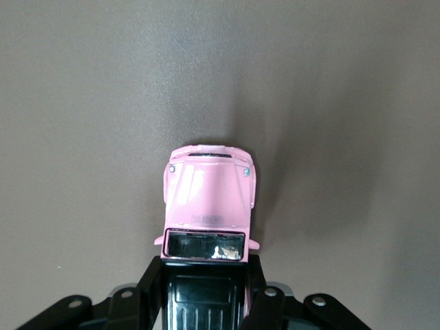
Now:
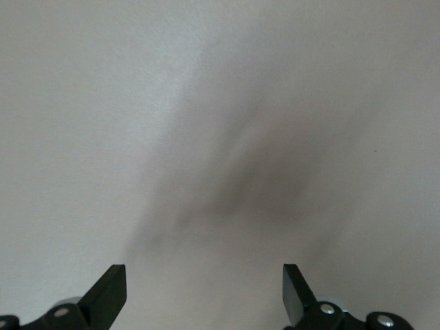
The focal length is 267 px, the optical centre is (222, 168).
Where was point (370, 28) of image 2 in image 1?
out of view
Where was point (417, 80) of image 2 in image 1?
out of view
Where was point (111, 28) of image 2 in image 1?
out of view
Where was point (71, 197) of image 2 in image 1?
[57, 44]
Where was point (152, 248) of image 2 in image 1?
[187, 72]
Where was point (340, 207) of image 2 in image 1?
out of view
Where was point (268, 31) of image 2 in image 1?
out of view
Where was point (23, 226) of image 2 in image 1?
[23, 113]
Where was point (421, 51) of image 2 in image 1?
out of view
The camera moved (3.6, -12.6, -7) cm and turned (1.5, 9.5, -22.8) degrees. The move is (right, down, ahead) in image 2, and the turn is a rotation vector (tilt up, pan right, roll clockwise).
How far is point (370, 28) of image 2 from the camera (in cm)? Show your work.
Match in image 1: out of view, so can't triangulate
Estimated depth ≈ 18.9 cm
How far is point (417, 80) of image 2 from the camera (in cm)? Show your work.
Match in image 1: out of view, so can't triangulate
Estimated depth ≈ 19.8 cm
